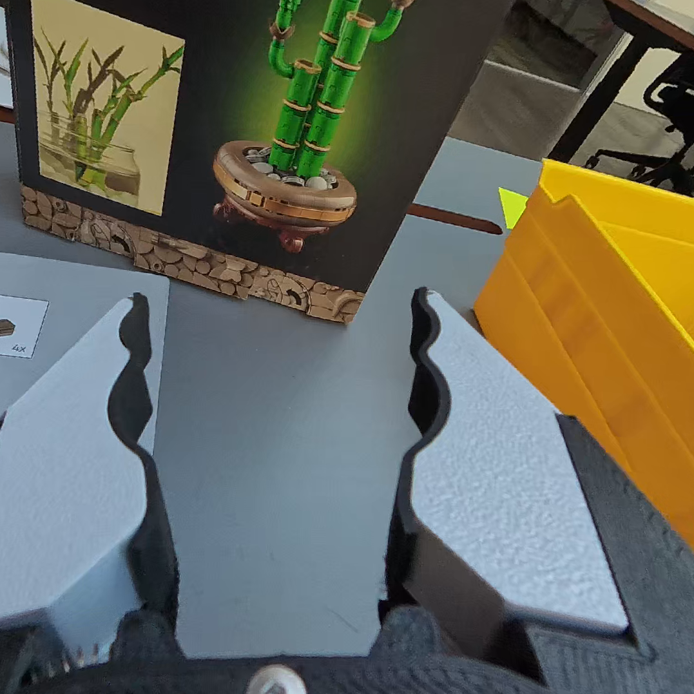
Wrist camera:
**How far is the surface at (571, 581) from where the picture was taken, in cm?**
7

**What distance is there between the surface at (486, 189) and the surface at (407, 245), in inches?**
7

